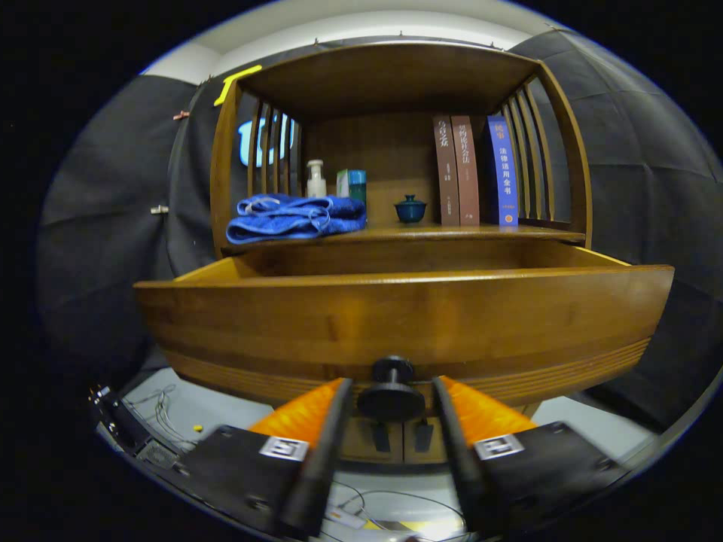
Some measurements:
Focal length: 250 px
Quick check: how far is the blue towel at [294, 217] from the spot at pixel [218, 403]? Roughly 62.4 cm
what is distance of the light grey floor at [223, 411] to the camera Roughly 47.7 cm
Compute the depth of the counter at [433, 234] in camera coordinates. Roughly 27.2 cm
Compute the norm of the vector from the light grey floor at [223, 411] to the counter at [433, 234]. Roughly 69.2 cm
